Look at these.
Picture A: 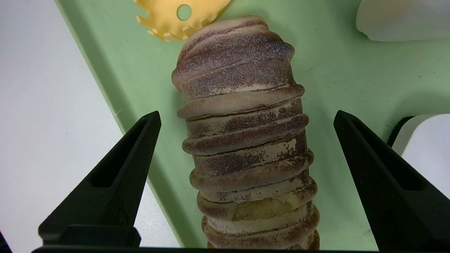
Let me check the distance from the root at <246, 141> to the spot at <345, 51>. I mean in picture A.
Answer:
3.7 inches.
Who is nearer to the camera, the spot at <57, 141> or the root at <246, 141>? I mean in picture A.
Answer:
The root at <246, 141>.
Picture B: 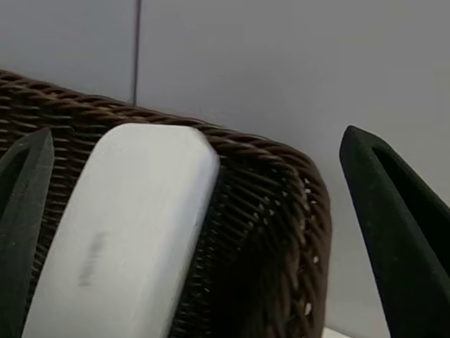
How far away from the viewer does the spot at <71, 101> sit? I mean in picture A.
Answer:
6.5 inches.
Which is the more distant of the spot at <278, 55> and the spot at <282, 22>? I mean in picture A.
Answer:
The spot at <282, 22>.
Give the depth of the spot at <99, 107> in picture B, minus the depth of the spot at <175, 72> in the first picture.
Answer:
5.8 inches.
